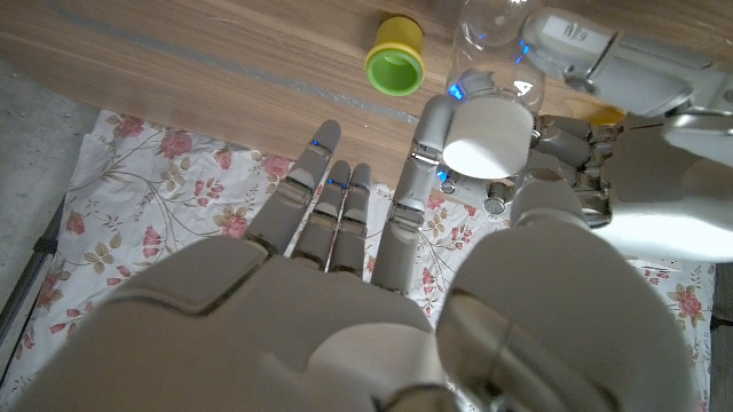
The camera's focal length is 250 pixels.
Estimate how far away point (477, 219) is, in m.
0.639
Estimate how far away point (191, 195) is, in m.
0.528
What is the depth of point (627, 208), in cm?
13.1
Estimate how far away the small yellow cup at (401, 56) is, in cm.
20.8
